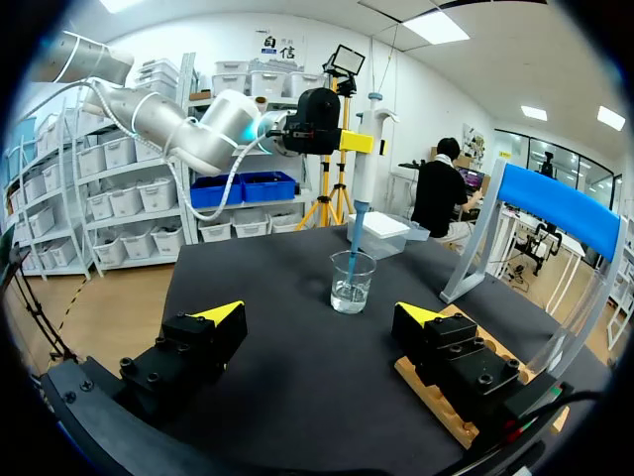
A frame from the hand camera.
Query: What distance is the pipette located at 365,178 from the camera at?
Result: Close to 0.255m.
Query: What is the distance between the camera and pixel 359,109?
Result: 2.183m from the camera.
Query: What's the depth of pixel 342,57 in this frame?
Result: 1.163m.
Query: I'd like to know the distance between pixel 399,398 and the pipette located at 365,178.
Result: I get 0.274m.
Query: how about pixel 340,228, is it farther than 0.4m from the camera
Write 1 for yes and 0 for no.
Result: 1
